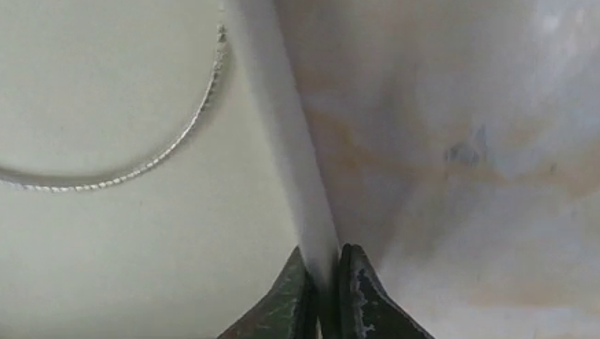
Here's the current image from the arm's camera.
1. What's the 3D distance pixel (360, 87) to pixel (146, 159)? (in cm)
approx. 5.8 centimeters
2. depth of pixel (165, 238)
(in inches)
approx. 6.5 inches
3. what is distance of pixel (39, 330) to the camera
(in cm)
approx. 20.3 centimeters
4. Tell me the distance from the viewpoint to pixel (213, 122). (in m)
approx. 0.141 meters
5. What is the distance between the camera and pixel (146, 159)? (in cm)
approx. 15.2 centimeters
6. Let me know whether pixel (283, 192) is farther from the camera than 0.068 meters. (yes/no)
yes
